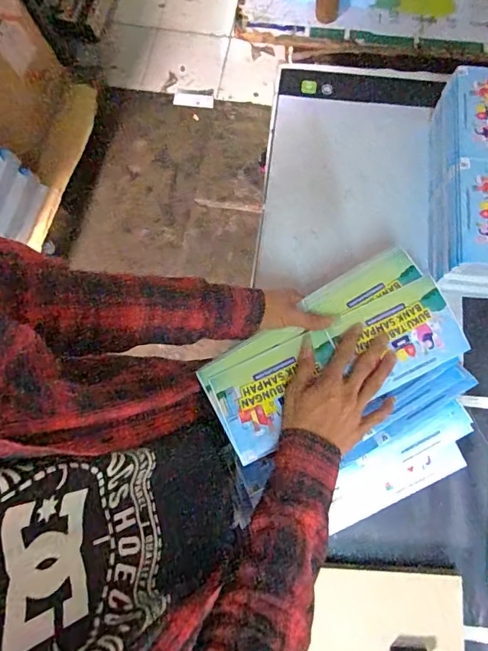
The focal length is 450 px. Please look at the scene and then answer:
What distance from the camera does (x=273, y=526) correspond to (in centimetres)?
42.6

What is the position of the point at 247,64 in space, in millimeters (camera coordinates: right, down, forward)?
(21, -1106, 1787)

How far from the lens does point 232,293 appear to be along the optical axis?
0.546 metres

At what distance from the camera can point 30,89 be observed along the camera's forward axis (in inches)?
57.62

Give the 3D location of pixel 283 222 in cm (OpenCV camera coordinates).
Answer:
(7.0, -17.5, 72.4)

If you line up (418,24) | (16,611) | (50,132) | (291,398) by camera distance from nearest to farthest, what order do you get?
(16,611), (291,398), (418,24), (50,132)

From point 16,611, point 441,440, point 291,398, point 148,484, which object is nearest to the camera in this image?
point 16,611

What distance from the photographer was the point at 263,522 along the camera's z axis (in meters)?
0.434

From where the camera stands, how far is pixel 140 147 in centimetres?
171.2

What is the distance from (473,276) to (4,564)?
0.569 m

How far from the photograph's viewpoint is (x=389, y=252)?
0.575m

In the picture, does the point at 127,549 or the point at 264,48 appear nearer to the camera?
the point at 127,549

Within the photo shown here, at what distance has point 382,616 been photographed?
22.33 inches

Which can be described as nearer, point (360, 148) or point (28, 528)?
point (28, 528)

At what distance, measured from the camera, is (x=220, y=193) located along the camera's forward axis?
5.288 ft

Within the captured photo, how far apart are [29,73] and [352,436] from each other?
1538mm

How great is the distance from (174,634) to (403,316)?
15.19 inches

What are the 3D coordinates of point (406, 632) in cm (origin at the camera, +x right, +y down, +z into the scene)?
(20.2, 36.5, 56.2)

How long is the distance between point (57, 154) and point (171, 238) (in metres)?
0.466

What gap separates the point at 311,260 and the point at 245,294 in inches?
7.90

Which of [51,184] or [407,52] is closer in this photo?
[407,52]

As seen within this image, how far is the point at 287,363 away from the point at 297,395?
5.8 centimetres

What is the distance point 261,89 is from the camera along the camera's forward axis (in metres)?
1.737
